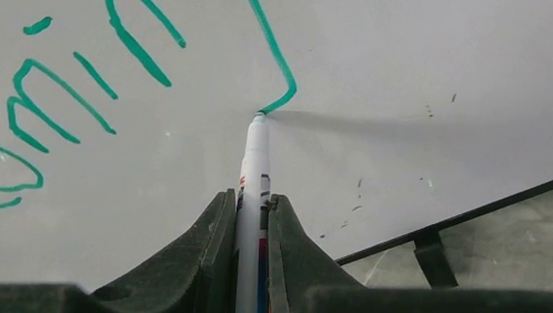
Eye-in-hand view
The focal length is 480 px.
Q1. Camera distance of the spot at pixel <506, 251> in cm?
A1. 24.7

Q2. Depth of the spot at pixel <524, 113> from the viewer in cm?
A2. 18.7

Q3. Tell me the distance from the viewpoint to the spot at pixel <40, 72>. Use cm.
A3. 17.6

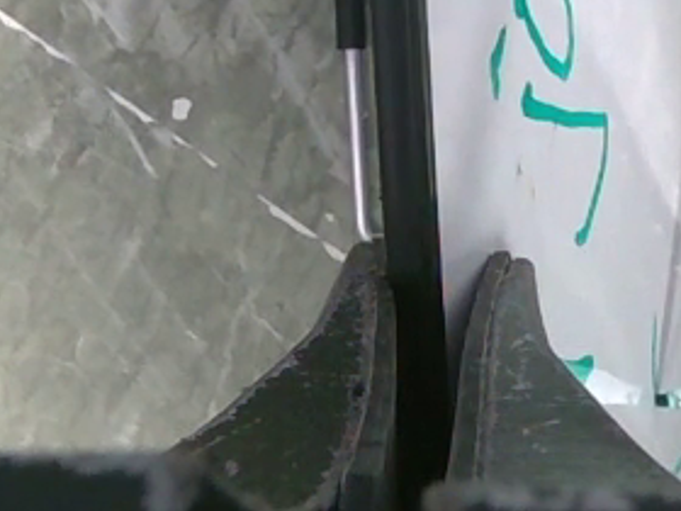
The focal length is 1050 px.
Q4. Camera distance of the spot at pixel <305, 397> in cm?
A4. 9.6

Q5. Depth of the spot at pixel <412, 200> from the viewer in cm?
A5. 12.3

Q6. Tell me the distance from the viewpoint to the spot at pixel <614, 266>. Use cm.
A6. 20.0

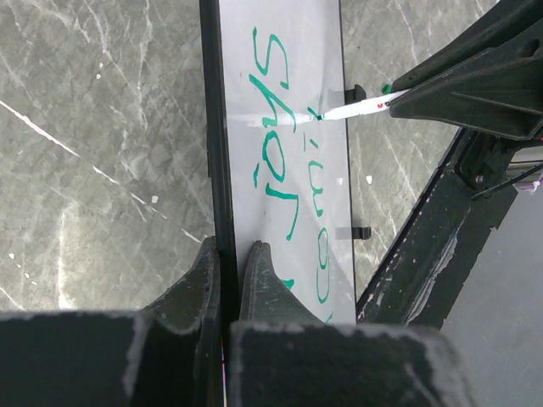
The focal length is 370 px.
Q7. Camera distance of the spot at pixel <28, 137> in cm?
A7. 30.3

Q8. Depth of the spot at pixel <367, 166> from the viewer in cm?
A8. 43.5

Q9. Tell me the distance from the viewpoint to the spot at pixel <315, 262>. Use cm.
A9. 24.0

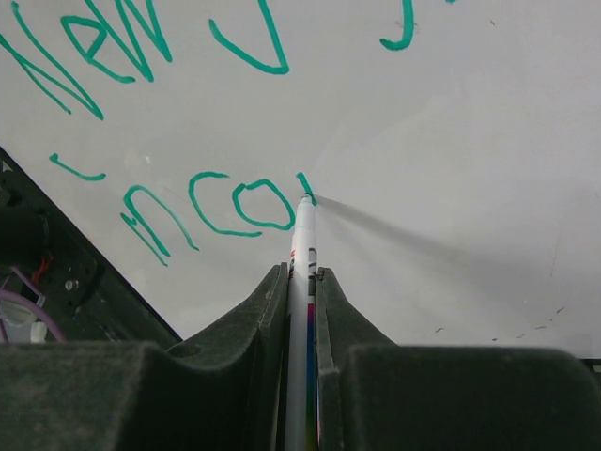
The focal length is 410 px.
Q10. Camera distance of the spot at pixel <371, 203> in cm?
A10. 18.7

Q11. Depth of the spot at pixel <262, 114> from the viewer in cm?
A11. 17.0

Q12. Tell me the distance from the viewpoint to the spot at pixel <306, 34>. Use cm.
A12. 14.4

